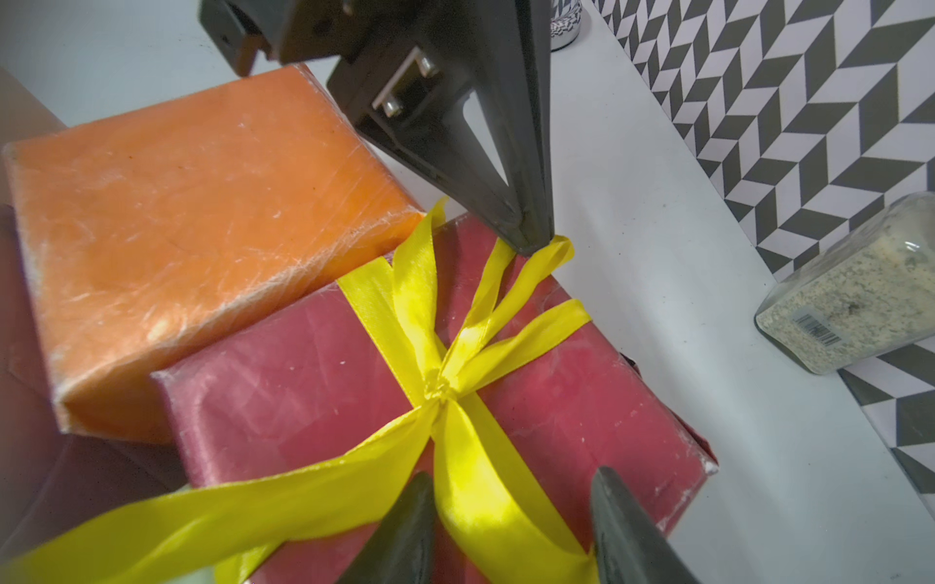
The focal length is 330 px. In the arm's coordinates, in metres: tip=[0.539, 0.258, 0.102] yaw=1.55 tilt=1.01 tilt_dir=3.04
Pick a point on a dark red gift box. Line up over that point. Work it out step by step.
Dark red gift box: at (557, 405)
Where the gripper would land: (481, 486)
Offset right in the picture ≈ 0.026 m
Offset up in the picture ≈ 0.024 m
Picture right, in the arm's axes = (cos(yaw), sin(yaw)) = (cos(1.55), sin(1.55)) = (0.021, 1.000)
Picture up, in the arm's axes = (-sin(yaw), cos(yaw)) = (-1.000, 0.021)
Move = offset right × picture right + offset up × picture up = 0.026 × (0.021, 1.000) + 0.024 × (-1.000, 0.021) = (-0.023, 0.027) m
Target = tip + move = (0.539, 0.258) + (-0.023, 0.027) = (0.516, 0.285) m
Length of the move = √((-0.023)² + 0.027²) = 0.035 m
Lined up before moving (within 0.02 m)? 0.035 ≥ 0.02, so no
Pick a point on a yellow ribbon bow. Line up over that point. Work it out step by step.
Yellow ribbon bow: at (440, 390)
Where the gripper would land: (481, 486)
Offset right in the picture ≈ -0.015 m
Offset up in the picture ≈ 0.025 m
Picture right, in the arm's axes = (cos(yaw), sin(yaw)) = (cos(1.55), sin(1.55)) = (0.021, 1.000)
Picture up, in the arm's axes = (-sin(yaw), cos(yaw)) = (-1.000, 0.021)
Move = offset right × picture right + offset up × picture up = -0.015 × (0.021, 1.000) + 0.025 × (-1.000, 0.021) = (-0.025, -0.014) m
Target = tip + move = (0.539, 0.258) + (-0.025, -0.014) = (0.514, 0.244) m
Length of the move = √((-0.025)² + (-0.014)²) = 0.029 m
Lined up before moving (within 0.02 m)? 0.029 ≥ 0.02, so no
